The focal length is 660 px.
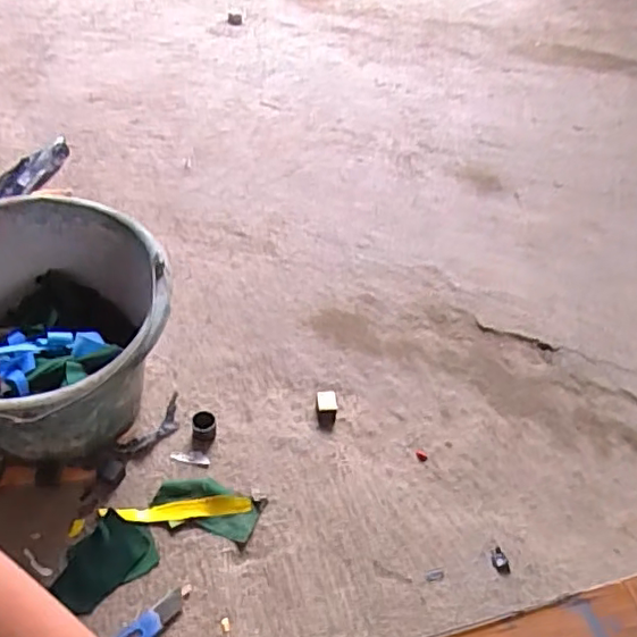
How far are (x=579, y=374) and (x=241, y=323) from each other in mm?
398

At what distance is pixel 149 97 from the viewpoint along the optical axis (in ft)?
3.70

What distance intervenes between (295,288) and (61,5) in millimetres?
872

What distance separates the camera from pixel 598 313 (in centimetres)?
85.6

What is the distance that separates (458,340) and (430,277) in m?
0.10

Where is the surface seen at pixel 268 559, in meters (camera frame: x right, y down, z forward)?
(-0.046, 0.221, 0.579)

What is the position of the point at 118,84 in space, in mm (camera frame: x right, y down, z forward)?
(-326, -369, 1135)

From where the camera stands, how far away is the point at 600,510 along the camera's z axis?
2.145ft

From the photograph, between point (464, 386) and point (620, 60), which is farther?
point (620, 60)

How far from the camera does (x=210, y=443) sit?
25.86 inches

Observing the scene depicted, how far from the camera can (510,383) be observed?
0.77 m

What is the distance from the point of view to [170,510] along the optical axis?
59.7cm

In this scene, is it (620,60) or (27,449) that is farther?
(620,60)

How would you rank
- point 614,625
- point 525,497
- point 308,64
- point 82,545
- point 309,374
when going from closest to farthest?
point 614,625, point 82,545, point 525,497, point 309,374, point 308,64

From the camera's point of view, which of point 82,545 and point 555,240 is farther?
point 555,240

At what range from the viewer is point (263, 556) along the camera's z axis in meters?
0.58

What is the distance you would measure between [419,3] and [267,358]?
106.4 cm

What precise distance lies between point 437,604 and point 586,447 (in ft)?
0.85

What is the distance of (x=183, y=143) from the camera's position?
41.11 inches

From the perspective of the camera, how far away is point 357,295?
84.1cm

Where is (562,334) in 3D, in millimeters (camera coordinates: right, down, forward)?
(295, 25, 825)

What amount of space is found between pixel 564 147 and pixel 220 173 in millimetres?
566

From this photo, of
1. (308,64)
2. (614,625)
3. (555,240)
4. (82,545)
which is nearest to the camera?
(614,625)
